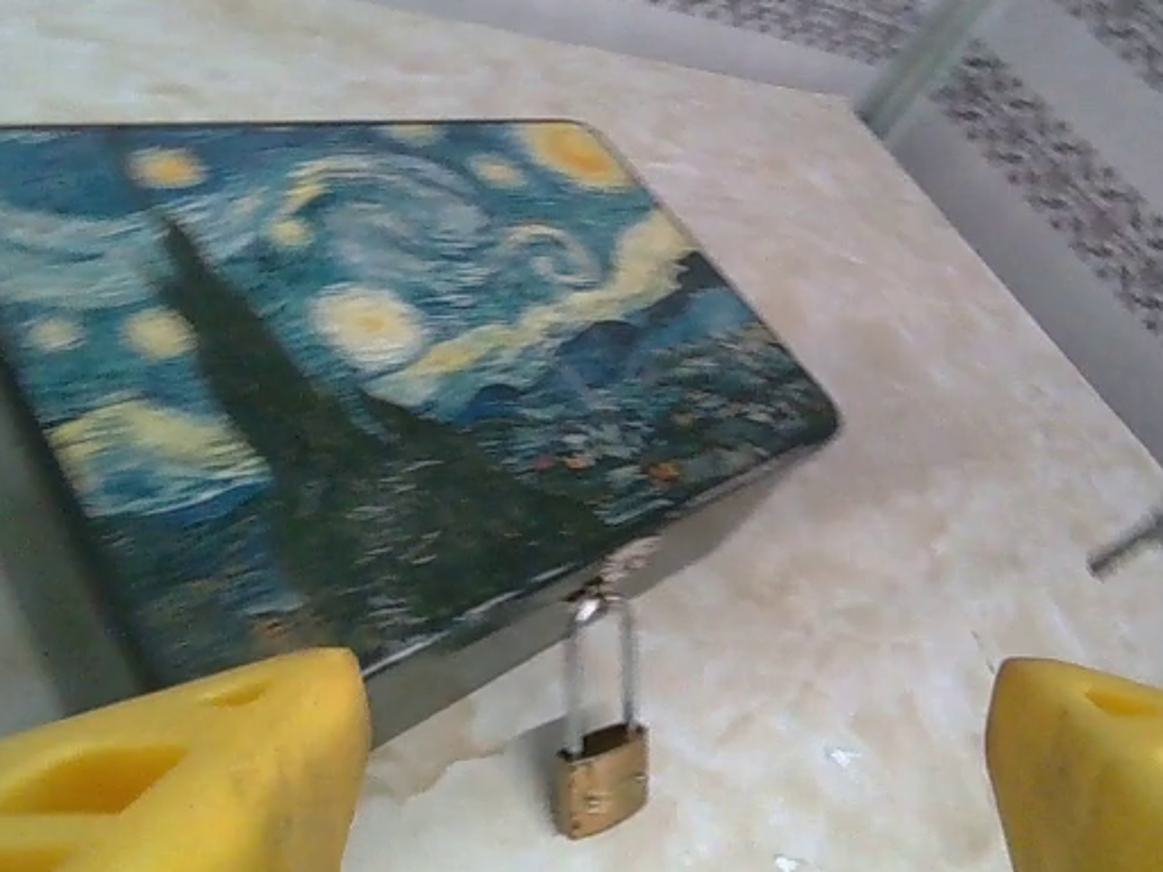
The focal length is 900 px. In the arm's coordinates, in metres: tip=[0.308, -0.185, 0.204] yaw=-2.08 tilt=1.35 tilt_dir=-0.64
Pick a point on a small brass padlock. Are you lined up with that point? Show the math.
Small brass padlock: at (598, 764)
Going straight down, the gripper lands: below the picture
Error right in the picture ≈ 0.066 m
Error up in the picture ≈ 0.076 m
Picture right, in the arm's axes = (cos(yaw), sin(yaw)) = (cos(-2.08), sin(-2.08)) = (-0.487, -0.873)
Picture up, in the arm's axes = (-sin(yaw), cos(yaw)) = (0.873, -0.487)
Move = error right × picture right + error up × picture up = 0.066 × (-0.487, -0.873) + 0.076 × (0.873, -0.487) = (0.034, -0.095) m
Goal = tip + move = (0.308, -0.185) + (0.034, -0.095) = (0.342, -0.280) m
Length of the move = √(0.034² + (-0.095)²) = 0.101 m
Lined up (within 0.02 m)? 0.101 ≥ 0.02, so no
